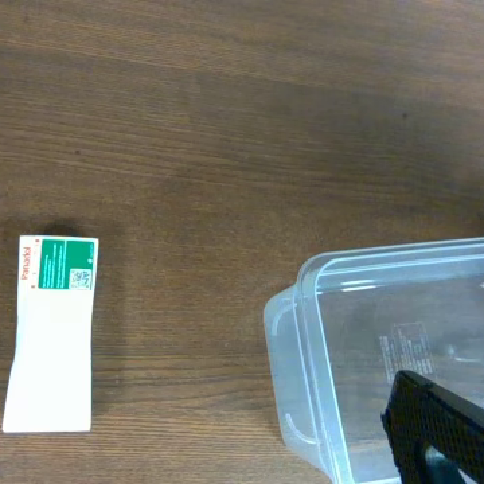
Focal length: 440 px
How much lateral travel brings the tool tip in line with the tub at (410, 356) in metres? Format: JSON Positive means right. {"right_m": 0.178}
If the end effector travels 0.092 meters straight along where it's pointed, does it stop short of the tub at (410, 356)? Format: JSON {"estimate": true}
